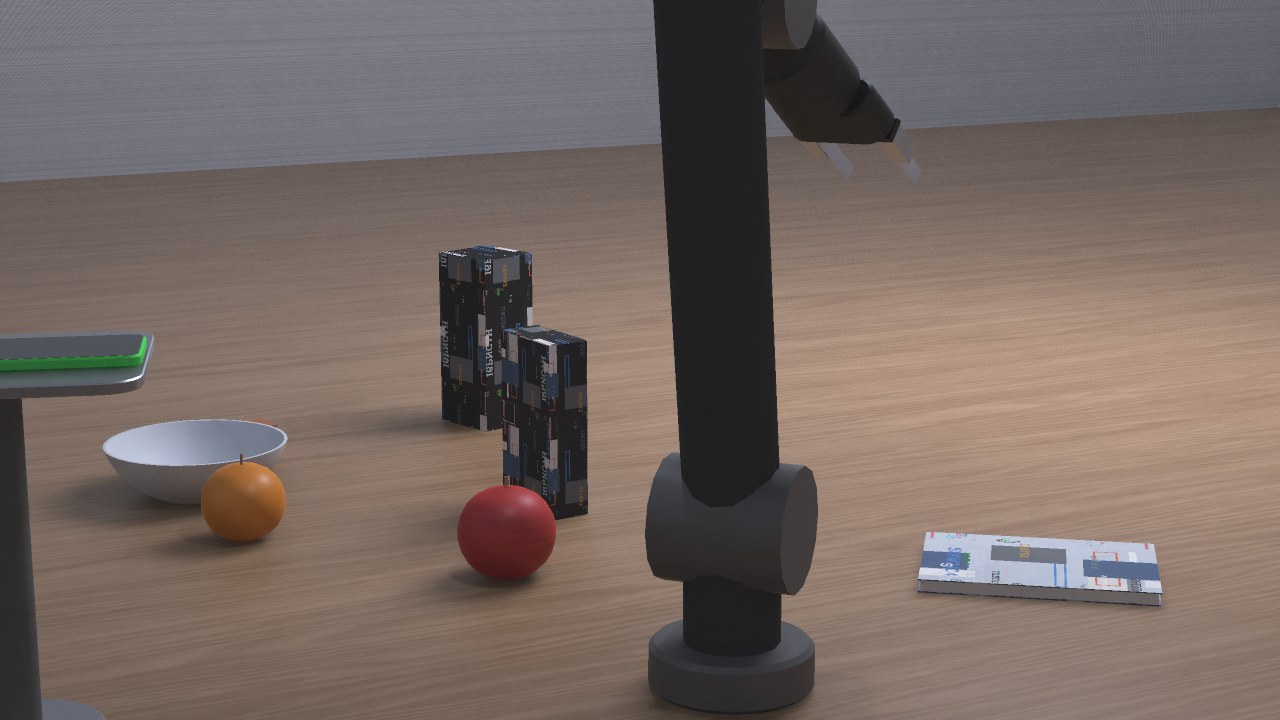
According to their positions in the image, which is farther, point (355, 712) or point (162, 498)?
point (162, 498)

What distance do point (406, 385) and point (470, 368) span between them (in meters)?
0.227

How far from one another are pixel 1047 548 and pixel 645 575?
1.139 ft

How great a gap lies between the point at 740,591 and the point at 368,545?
1.603ft

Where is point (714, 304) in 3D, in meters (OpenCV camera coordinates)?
(0.050, -0.037, 1.412)

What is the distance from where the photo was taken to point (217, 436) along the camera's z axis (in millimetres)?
2091

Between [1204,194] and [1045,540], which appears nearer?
[1045,540]

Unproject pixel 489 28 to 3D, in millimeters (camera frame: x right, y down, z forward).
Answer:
(-322, -710, 4534)

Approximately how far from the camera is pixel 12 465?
1.384 meters

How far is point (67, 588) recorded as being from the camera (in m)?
1.748

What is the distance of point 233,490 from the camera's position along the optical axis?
6.038 ft

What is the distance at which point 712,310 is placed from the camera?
1.414 meters

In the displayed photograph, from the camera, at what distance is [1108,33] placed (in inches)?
207.07

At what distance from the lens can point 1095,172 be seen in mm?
4288

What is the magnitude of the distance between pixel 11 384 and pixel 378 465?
82.4 centimetres

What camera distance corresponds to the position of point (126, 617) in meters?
1.679

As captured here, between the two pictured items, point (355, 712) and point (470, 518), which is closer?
point (355, 712)

